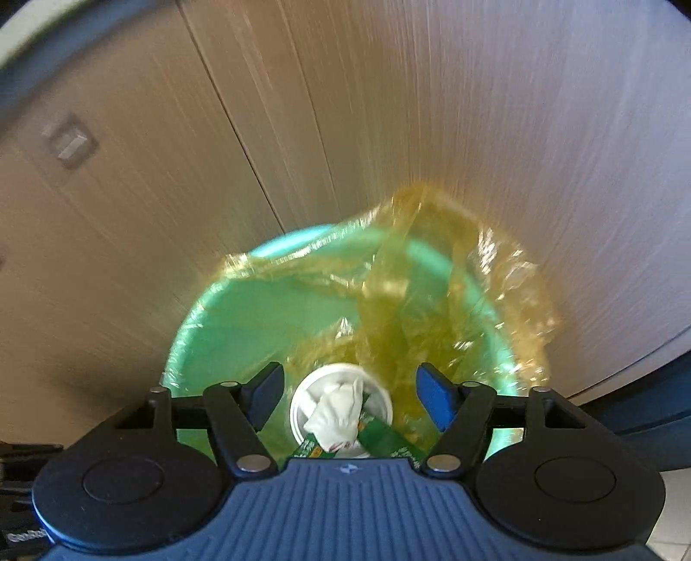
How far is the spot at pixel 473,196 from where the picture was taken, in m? 0.215 metres
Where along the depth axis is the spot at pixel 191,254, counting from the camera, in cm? 28.8 centimetres
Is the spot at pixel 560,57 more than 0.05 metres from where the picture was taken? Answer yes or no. yes
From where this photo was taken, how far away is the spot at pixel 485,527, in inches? 1.6 inches
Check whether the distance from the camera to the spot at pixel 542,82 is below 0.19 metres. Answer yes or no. yes
